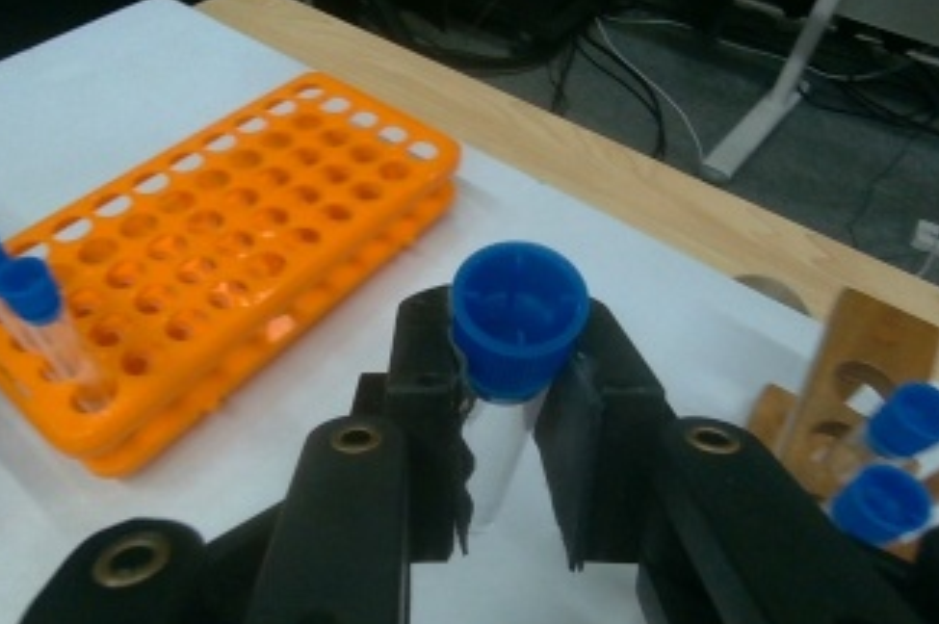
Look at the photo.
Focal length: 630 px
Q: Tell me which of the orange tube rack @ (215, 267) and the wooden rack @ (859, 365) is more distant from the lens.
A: the orange tube rack
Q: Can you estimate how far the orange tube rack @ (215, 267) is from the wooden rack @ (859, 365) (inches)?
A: 10.4in
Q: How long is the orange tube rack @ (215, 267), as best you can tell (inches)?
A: 9.4in
